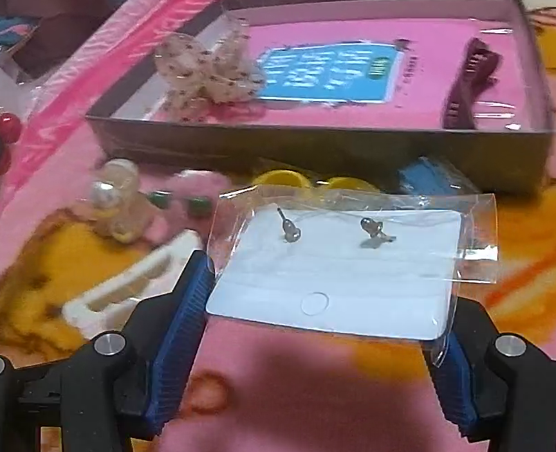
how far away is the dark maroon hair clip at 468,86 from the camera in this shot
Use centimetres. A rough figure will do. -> It's roughly 22 centimetres from the lens.
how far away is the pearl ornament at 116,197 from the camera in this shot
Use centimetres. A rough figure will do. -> It's roughly 22 centimetres from the lens.
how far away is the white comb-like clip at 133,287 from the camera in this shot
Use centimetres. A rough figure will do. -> It's roughly 18 centimetres from the lens.
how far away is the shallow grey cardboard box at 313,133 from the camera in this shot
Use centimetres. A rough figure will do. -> It's roughly 21 centimetres from the lens.
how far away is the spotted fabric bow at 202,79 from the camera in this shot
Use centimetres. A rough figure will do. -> It's roughly 30 centimetres from the lens.
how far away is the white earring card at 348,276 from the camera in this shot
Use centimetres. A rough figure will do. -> It's roughly 10 centimetres from the lens.
